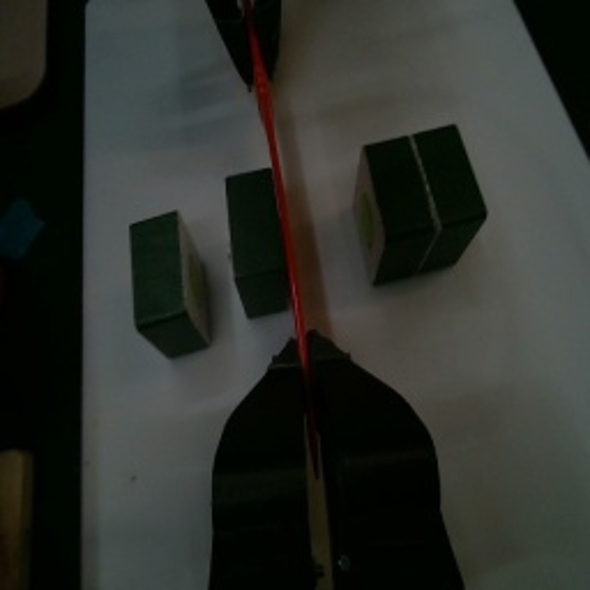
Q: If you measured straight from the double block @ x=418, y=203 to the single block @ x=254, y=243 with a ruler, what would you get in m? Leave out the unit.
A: 0.067
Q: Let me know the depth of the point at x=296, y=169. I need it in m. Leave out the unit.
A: 0.196
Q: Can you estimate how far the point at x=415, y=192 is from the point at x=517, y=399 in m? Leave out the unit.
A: 0.085
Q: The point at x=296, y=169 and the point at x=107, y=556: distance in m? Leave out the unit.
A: 0.164
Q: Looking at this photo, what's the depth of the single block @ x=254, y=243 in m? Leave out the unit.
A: 0.142
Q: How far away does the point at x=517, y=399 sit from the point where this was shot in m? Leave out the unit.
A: 0.159
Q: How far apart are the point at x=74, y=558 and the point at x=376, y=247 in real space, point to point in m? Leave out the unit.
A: 0.163
